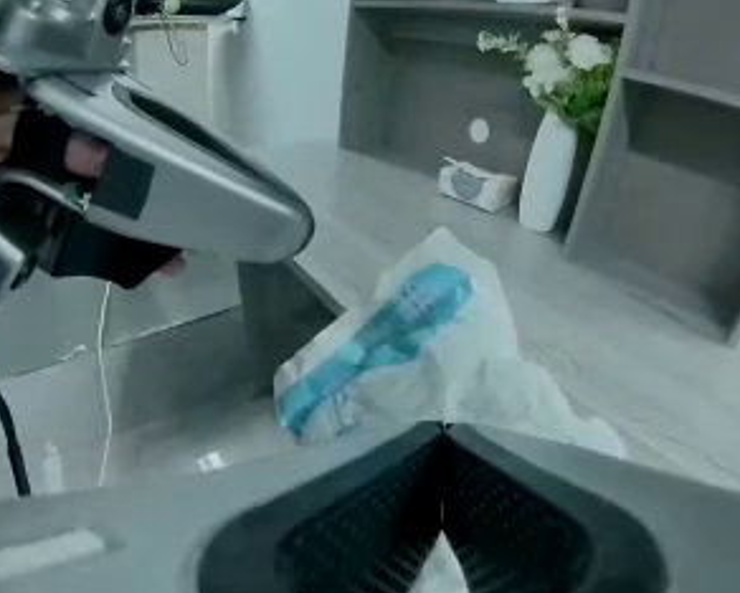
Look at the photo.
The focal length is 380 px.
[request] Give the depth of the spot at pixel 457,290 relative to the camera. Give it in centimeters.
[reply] 12.8 cm.
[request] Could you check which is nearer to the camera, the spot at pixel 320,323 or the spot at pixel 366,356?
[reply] The spot at pixel 366,356.
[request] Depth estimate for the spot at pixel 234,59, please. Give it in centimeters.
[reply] 166.4 cm.
